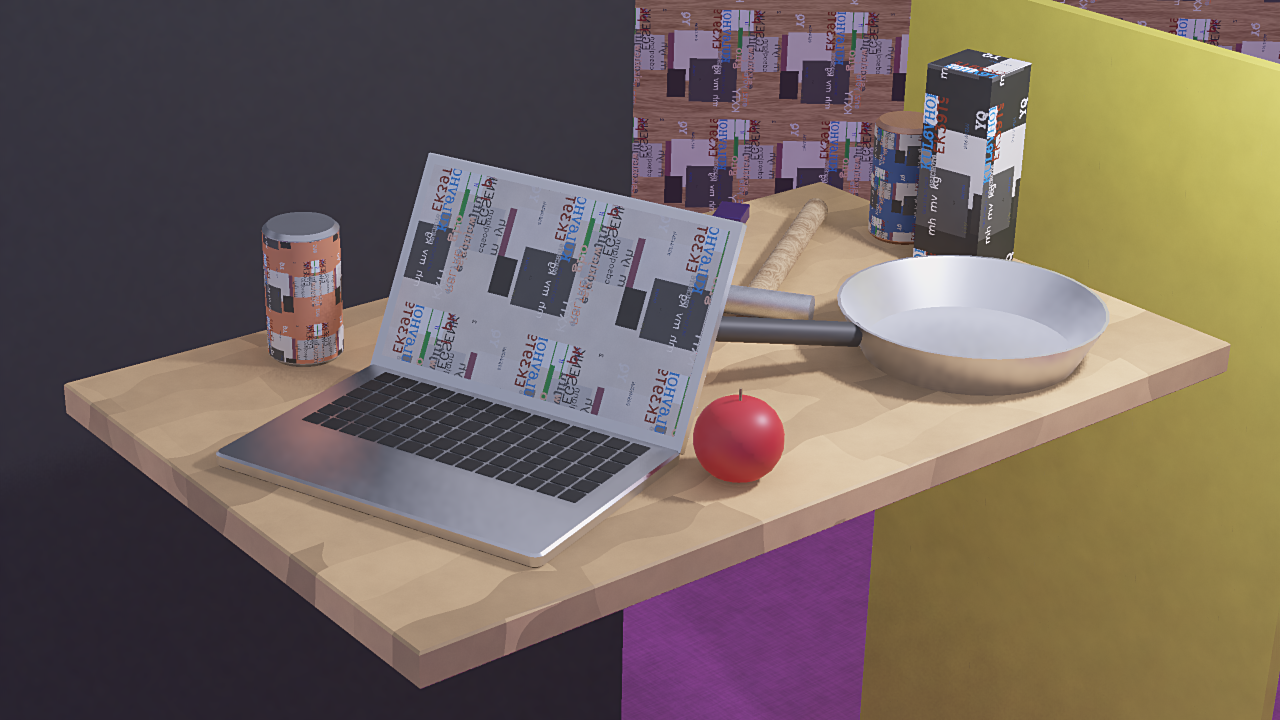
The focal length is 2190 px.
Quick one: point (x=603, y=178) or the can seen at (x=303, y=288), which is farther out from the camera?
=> point (x=603, y=178)
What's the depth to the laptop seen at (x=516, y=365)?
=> 181 cm
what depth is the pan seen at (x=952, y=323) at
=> 200 cm
